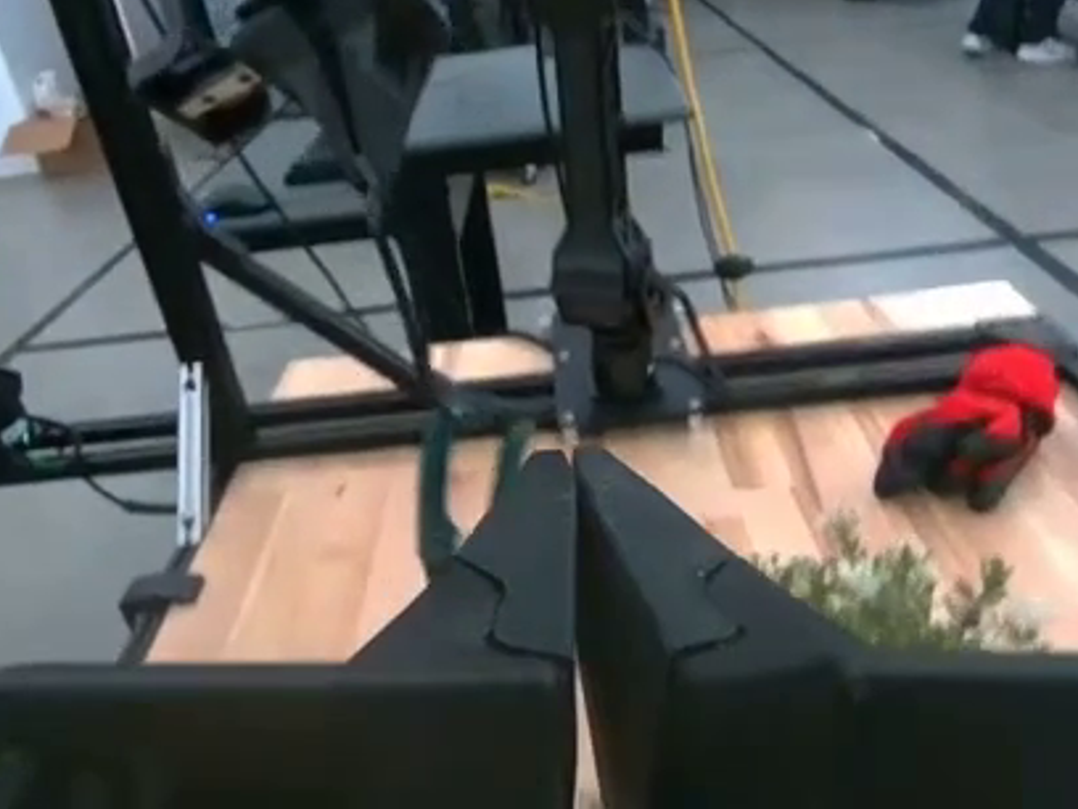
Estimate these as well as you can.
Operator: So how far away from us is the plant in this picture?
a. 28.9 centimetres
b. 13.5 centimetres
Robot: a
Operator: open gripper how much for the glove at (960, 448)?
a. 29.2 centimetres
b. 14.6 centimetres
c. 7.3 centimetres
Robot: c
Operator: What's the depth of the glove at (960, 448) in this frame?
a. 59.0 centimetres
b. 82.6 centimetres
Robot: a
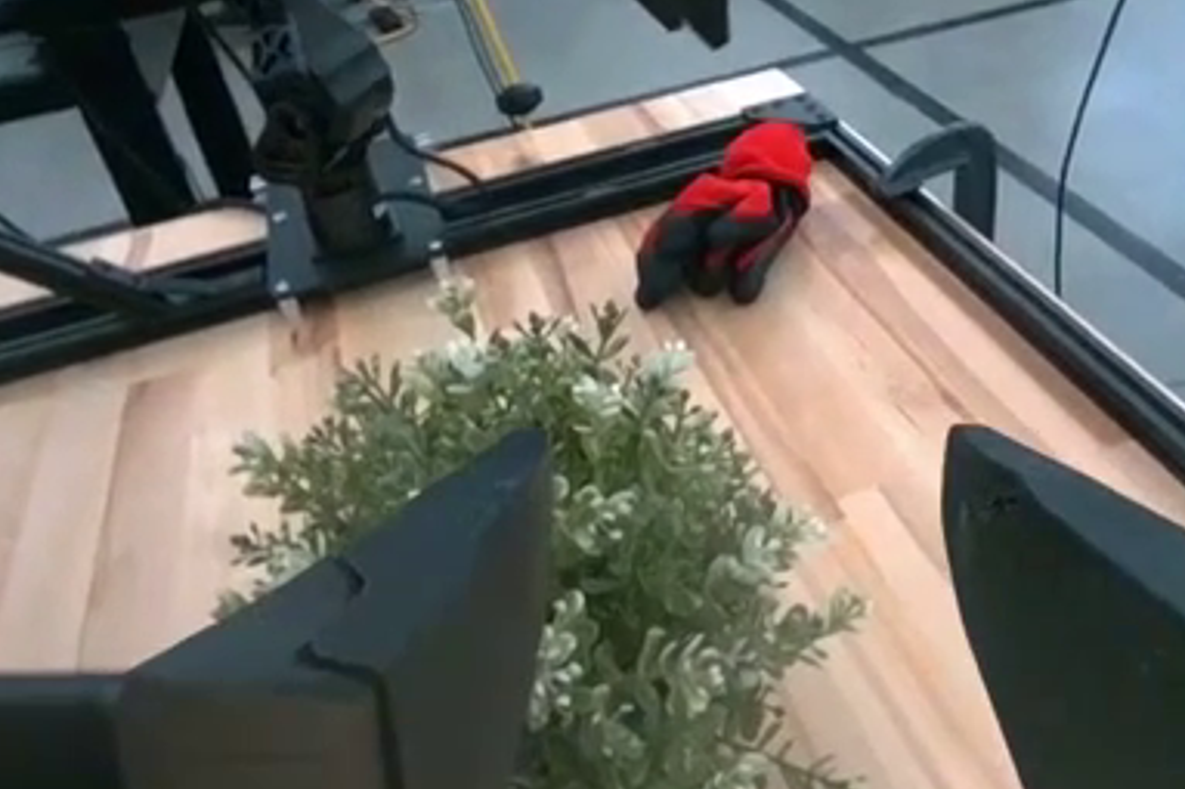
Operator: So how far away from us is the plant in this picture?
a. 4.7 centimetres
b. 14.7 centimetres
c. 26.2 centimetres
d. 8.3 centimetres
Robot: c
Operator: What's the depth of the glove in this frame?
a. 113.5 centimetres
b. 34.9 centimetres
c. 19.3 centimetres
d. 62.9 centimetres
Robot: d
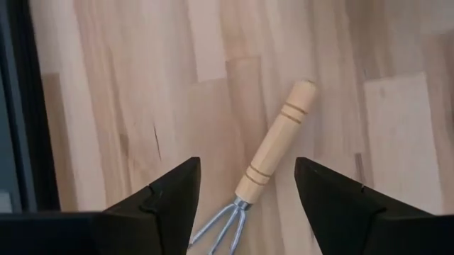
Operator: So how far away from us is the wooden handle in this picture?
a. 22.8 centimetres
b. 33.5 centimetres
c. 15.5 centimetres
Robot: c
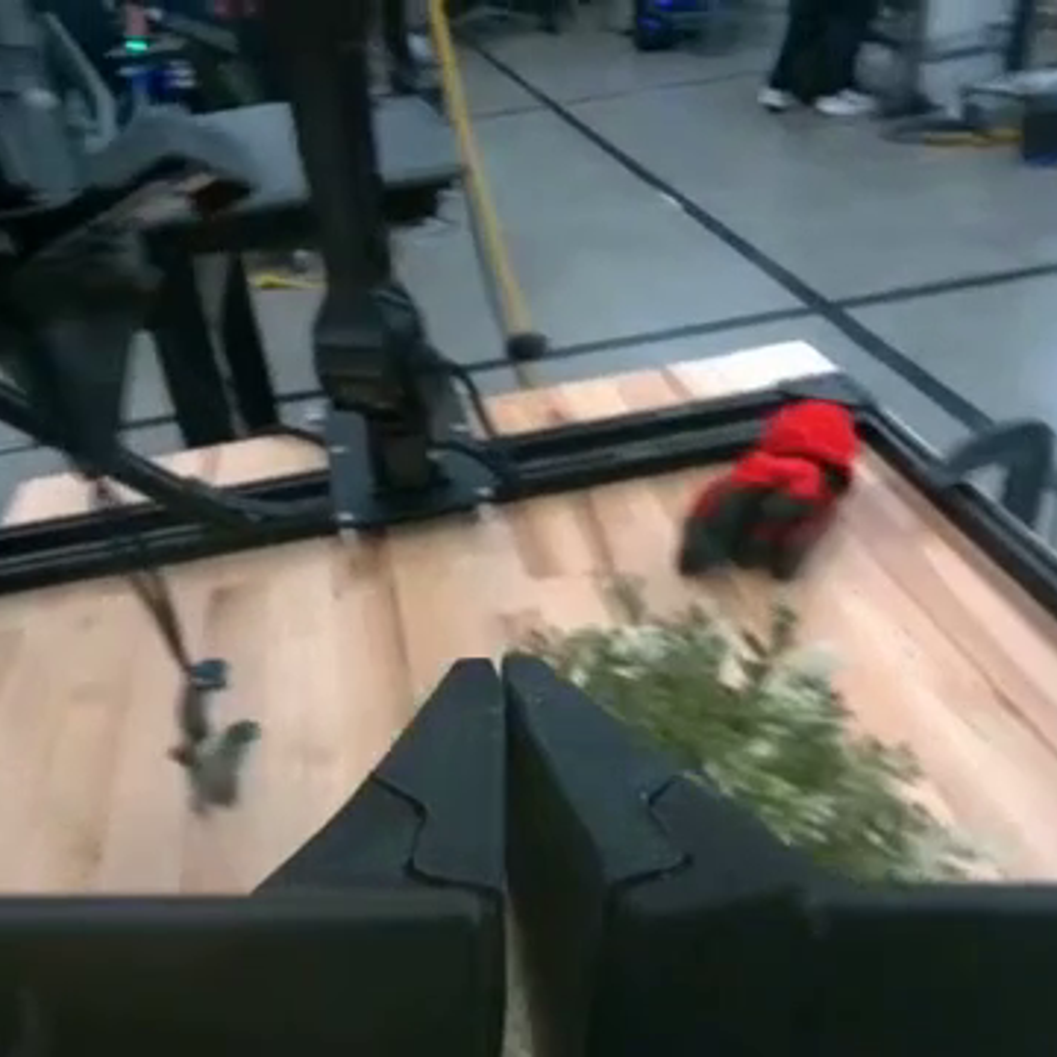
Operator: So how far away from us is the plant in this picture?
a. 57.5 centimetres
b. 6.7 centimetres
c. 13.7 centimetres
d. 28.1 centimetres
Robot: d
